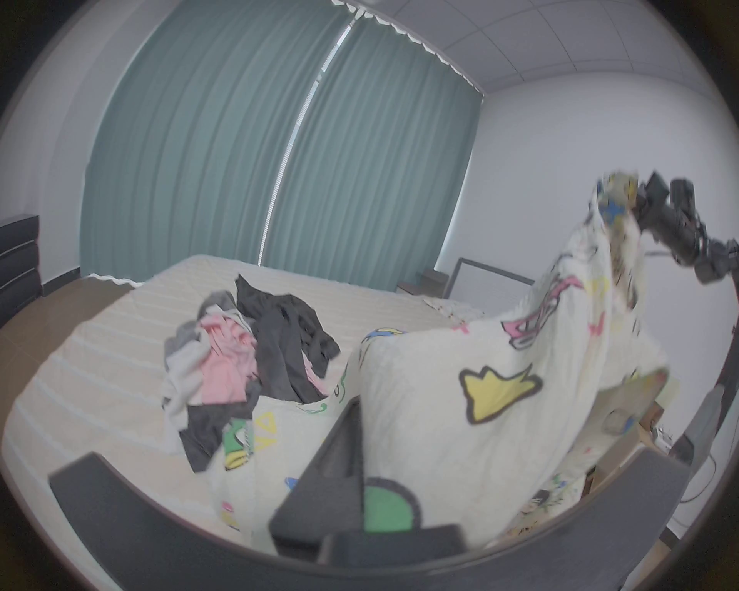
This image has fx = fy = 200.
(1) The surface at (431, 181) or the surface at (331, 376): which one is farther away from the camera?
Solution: The surface at (431, 181).
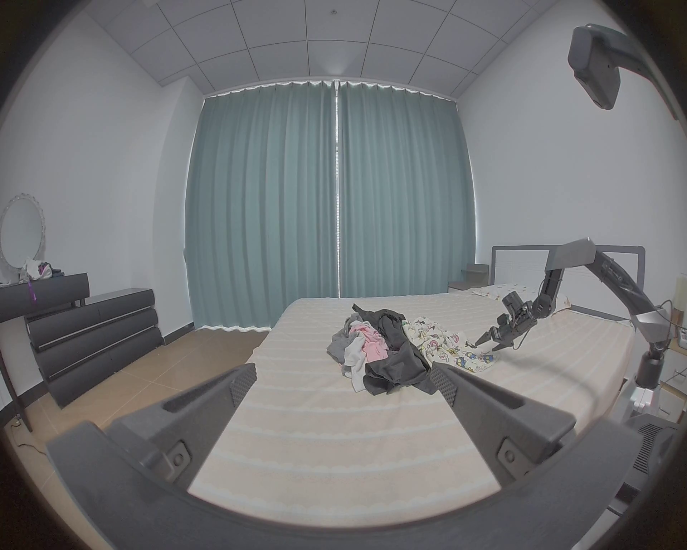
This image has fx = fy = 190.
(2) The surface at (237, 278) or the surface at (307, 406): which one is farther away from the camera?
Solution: The surface at (237, 278).
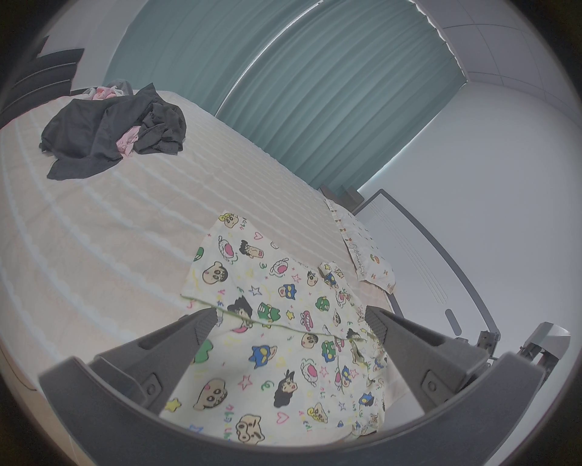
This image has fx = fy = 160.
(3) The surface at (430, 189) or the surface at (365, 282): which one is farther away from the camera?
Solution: The surface at (430, 189).
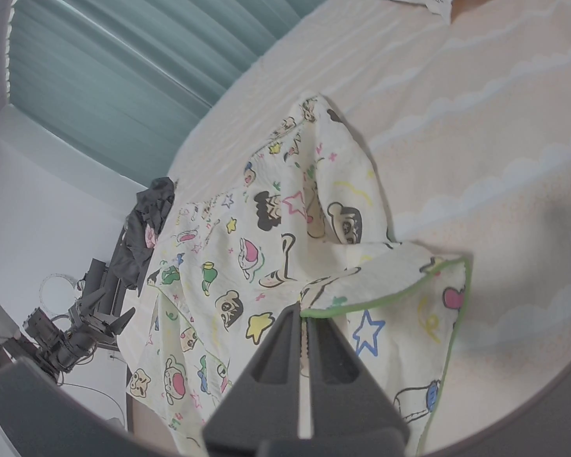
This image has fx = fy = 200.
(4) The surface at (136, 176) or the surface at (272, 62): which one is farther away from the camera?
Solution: The surface at (136, 176).
